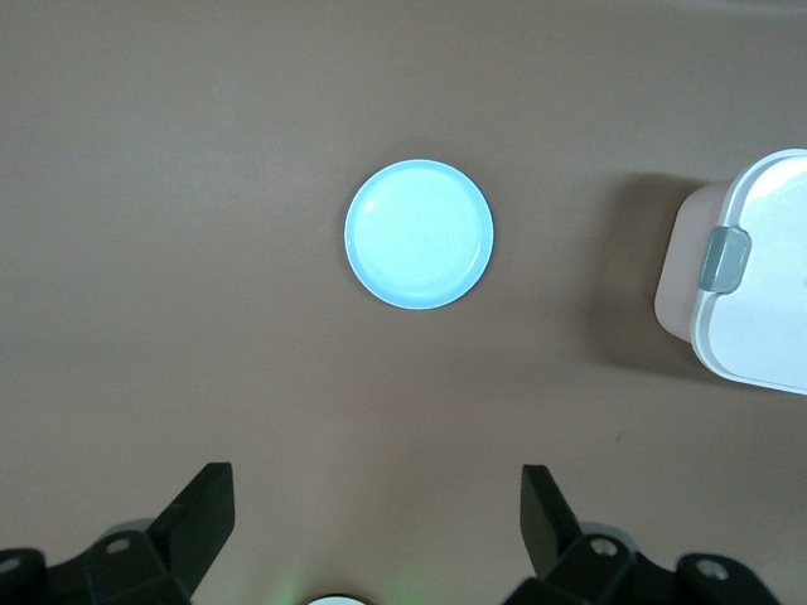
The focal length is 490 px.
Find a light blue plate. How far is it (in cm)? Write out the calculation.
Location: (419, 233)
Endpoints: (419, 159), (419, 309)
Size in pixels = 309 - 159 = 150 px
Real size ≈ 18.6 cm
Depth = focal length * real size / size in pixels = 490 * 18.6 / 150 = 60.8 cm
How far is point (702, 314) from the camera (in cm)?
49.7
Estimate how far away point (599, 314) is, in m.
0.647
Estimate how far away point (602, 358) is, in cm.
65.7
